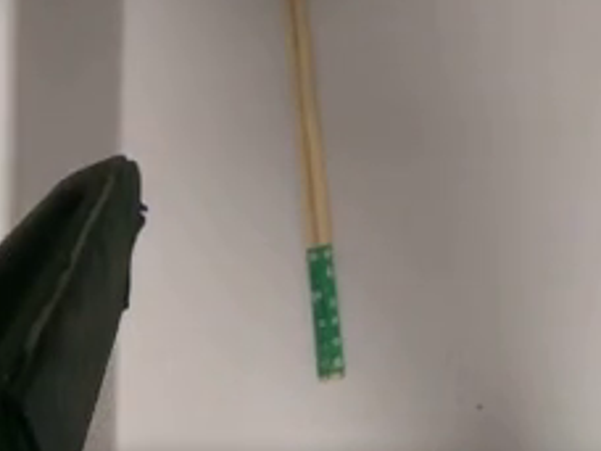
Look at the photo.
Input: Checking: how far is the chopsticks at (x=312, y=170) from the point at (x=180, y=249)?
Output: 8.5 cm
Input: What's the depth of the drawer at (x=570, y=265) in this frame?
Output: Looks like 45.4 cm.
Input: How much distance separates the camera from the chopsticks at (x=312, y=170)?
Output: About 47.1 cm from the camera.
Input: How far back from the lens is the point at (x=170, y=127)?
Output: Looks like 48.0 cm.
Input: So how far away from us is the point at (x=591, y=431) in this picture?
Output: The camera is 45.7 cm from the point at (x=591, y=431).
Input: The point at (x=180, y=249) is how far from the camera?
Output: Maybe 48.6 cm.
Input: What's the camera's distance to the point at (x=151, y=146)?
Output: Close to 48.1 cm.
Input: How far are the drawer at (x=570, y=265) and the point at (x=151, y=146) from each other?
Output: I'd say 23.6 cm.
